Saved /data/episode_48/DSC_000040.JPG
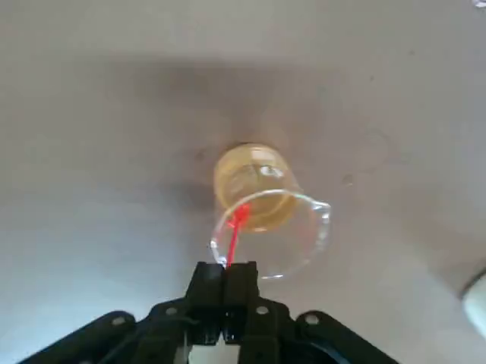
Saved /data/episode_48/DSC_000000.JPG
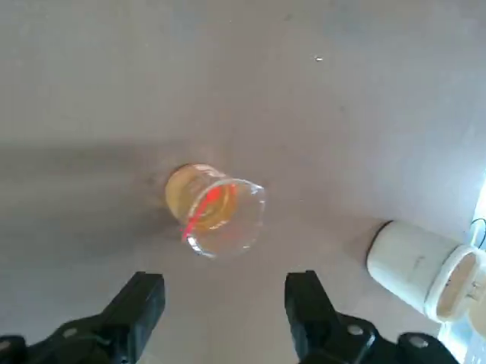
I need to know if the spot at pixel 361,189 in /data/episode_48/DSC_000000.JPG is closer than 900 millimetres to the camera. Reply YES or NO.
YES
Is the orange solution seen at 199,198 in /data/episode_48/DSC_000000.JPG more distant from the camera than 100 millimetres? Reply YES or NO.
YES
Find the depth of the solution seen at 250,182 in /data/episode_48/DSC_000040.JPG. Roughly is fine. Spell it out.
two hundred one millimetres
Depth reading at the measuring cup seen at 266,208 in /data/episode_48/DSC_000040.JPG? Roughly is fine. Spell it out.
two hundred sixty-two millimetres
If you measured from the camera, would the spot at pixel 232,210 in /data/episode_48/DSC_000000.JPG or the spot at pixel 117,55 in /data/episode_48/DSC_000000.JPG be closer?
the spot at pixel 117,55 in /data/episode_48/DSC_000000.JPG
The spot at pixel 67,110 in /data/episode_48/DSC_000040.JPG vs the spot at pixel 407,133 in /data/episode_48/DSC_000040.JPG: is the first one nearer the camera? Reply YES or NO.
YES
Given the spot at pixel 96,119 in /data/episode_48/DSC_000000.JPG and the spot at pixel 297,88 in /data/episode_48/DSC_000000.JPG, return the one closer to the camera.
the spot at pixel 96,119 in /data/episode_48/DSC_000000.JPG
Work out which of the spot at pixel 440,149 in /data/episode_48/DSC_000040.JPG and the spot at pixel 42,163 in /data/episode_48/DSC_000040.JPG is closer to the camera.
the spot at pixel 42,163 in /data/episode_48/DSC_000040.JPG
